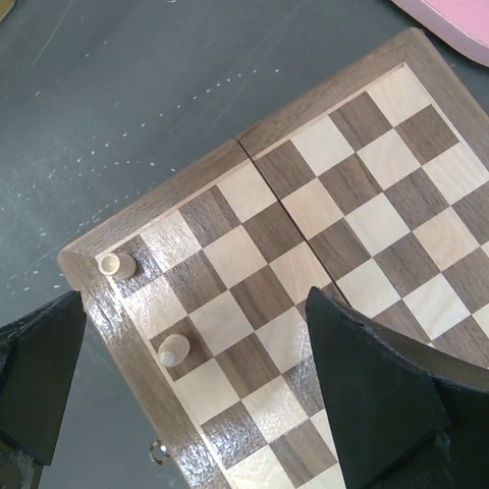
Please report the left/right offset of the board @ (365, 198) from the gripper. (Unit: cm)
Right by 10.5 centimetres.
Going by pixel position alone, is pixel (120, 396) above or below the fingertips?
Below.
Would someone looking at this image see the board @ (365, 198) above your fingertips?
Yes.
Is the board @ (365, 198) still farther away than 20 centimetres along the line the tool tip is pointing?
No.
